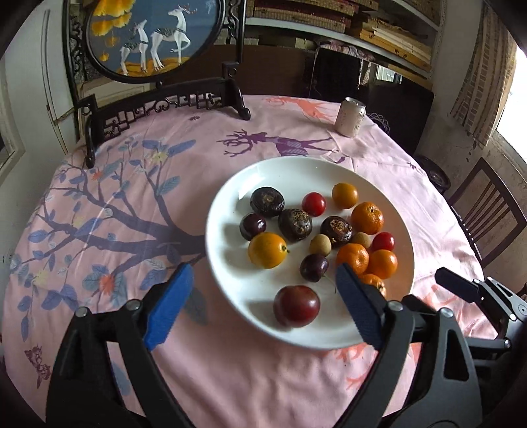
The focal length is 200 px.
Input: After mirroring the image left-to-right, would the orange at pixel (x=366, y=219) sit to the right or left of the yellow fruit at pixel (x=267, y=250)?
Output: left
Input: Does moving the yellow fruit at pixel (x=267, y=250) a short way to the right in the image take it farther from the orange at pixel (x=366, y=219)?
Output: no
